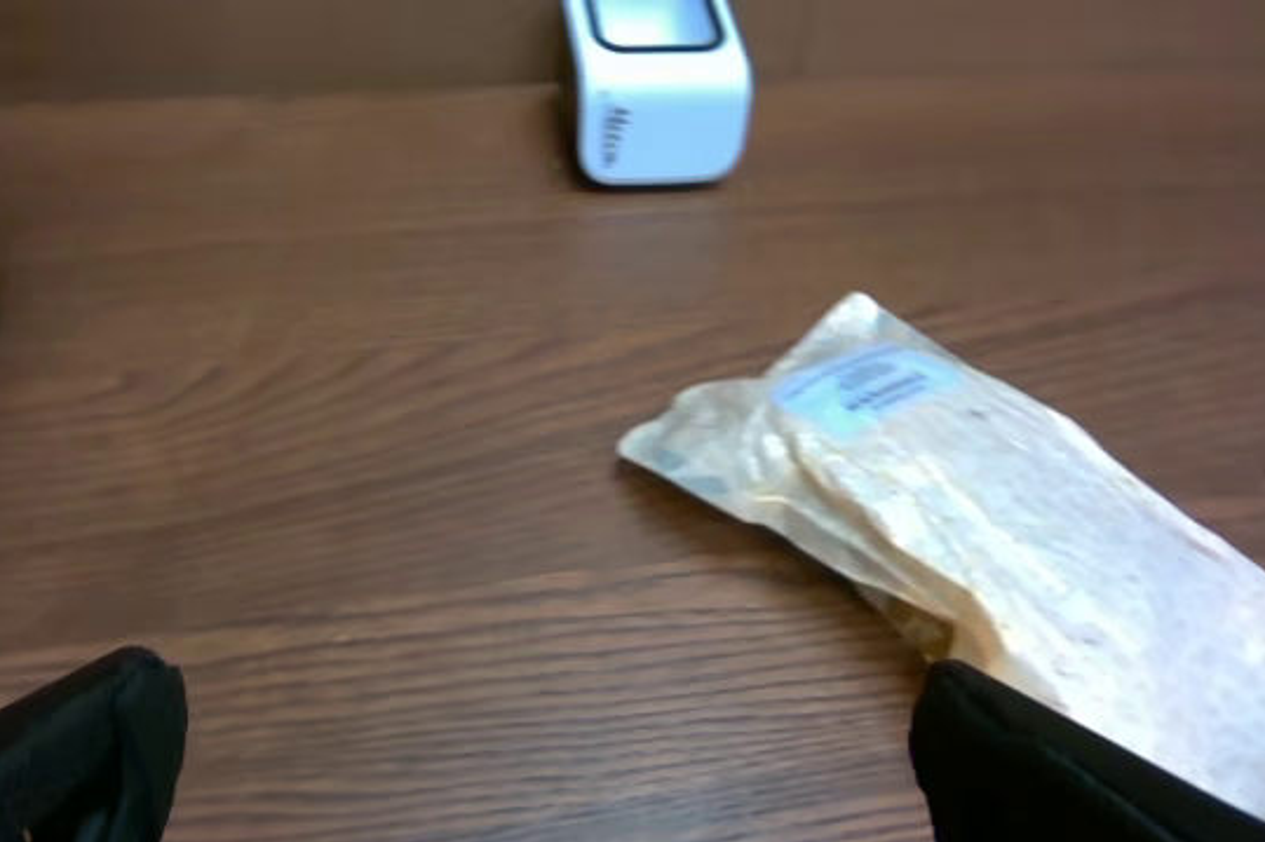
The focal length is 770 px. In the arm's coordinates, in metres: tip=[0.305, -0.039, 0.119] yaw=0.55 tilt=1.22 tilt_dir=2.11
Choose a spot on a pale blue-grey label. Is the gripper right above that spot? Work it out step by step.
Pale blue-grey label: at (855, 388)
Where the gripper would land: below the image
Offset right in the image ≈ 0.109 m
Offset up in the image ≈ 0.145 m
Image right, in the arm's axes = (cos(yaw), sin(yaw)) = (cos(0.55), sin(0.55)) = (0.853, 0.523)
Image up, in the arm's axes = (-sin(yaw), cos(yaw)) = (-0.523, 0.853)
Move = offset right × image right + offset up × image up = 0.109 × (0.853, 0.523) + 0.145 × (-0.523, 0.853) = (0.017, 0.181) m
Goal = tip + move = (0.305, -0.039) + (0.017, 0.181) = (0.322, 0.142) m
Distance to move = √(0.017² + 0.181²) = 0.182 m
Lined up (within 0.02 m)? 0.182 ≥ 0.02, so no
